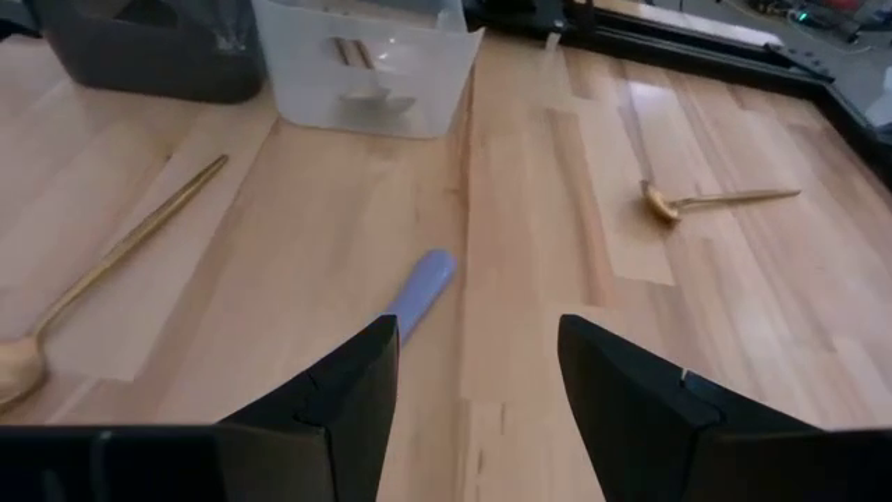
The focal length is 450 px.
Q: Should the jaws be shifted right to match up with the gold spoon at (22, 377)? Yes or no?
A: no
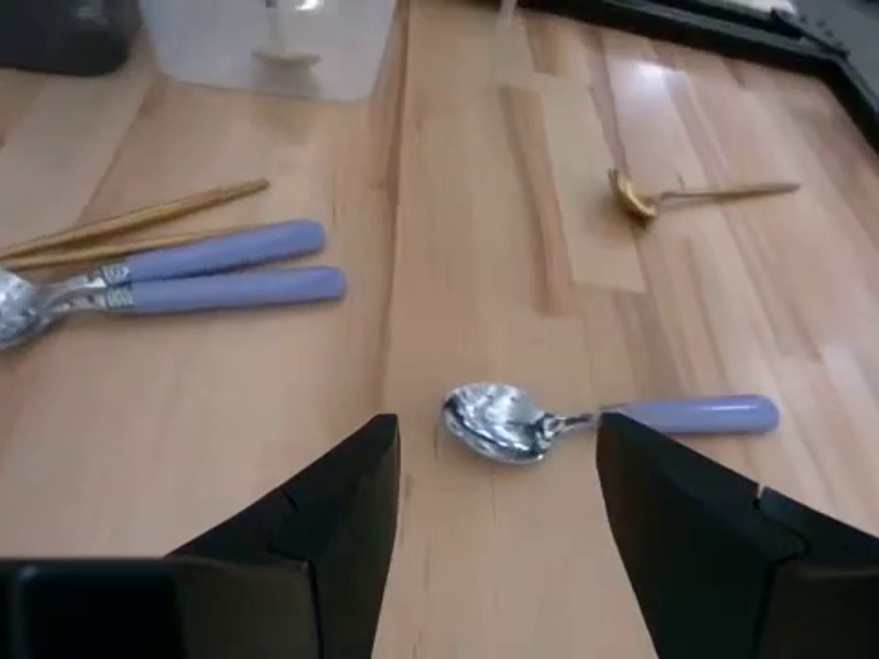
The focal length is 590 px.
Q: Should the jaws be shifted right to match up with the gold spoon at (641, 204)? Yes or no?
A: yes
